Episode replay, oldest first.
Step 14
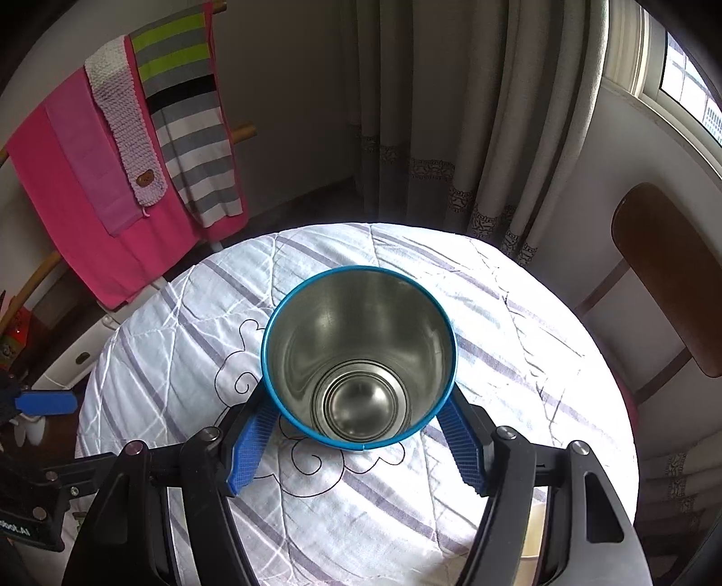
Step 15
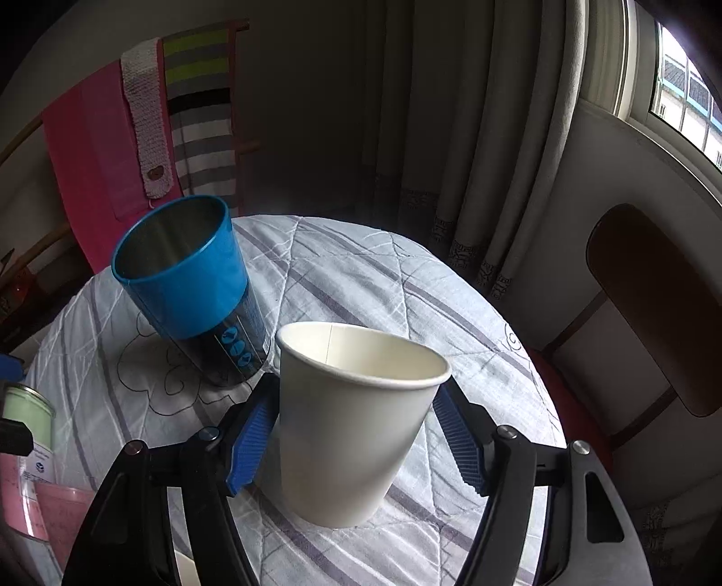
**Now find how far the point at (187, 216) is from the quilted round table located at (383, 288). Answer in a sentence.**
A string stretched from the quilted round table located at (383, 288) to the point at (187, 216) would measure 14.7 cm.

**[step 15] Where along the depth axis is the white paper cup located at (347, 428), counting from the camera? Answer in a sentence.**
The estimated depth of the white paper cup located at (347, 428) from the camera is 8.1 cm.

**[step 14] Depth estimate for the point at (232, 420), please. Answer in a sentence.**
The point at (232, 420) appears at a camera distance of 8.1 cm.

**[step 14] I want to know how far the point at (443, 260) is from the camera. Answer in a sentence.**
The estimated depth of the point at (443, 260) from the camera is 22.4 cm.

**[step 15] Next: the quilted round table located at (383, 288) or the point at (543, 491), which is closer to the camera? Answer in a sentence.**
Of the quilted round table located at (383, 288) and the point at (543, 491), the camera is closer to the point at (543, 491).

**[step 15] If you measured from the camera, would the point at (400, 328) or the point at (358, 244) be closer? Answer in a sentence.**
Comparing the point at (400, 328) and the point at (358, 244), the smaller distance from the camera belongs to the point at (400, 328).

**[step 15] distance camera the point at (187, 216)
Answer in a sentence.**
The camera sees the point at (187, 216) at a depth of 11.7 cm.

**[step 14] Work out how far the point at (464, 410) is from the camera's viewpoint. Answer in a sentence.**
The z-distance from the camera to the point at (464, 410) is 8.8 cm.

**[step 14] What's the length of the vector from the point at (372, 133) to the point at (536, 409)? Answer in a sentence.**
The point at (372, 133) and the point at (536, 409) sit about 95.7 cm from each other.

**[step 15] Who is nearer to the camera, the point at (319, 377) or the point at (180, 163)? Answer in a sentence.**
Of the point at (319, 377) and the point at (180, 163), the lower depth value goes to the point at (319, 377).

